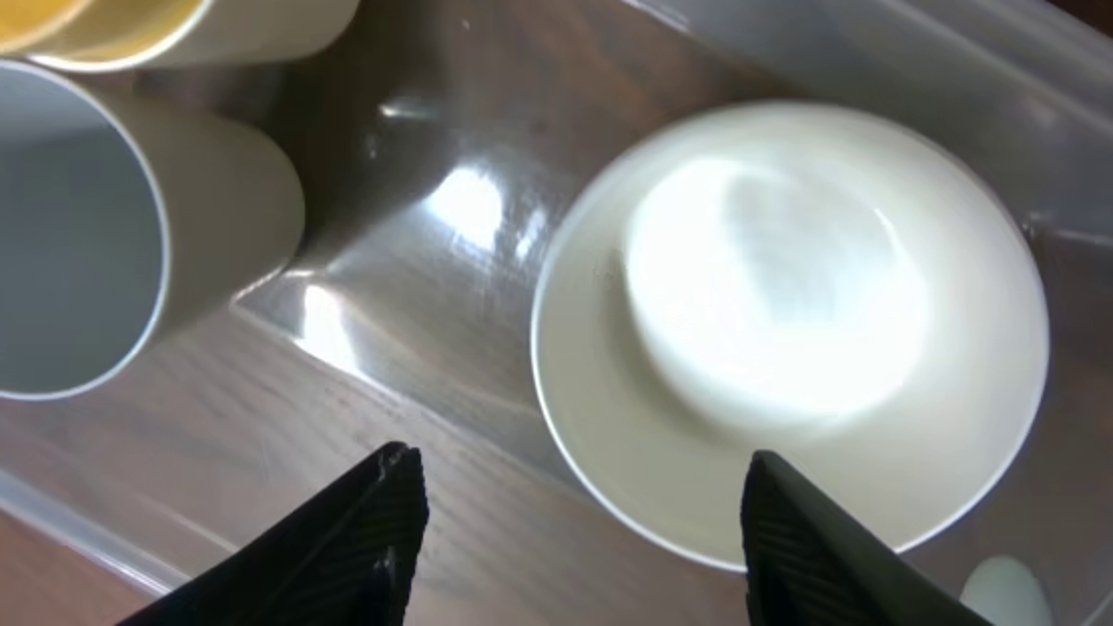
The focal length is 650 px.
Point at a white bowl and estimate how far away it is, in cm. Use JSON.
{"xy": [789, 307], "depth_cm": 20.0}
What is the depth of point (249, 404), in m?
0.243
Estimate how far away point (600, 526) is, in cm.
23.8
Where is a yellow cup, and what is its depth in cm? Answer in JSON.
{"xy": [81, 1], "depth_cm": 10.9}
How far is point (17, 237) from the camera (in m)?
0.172
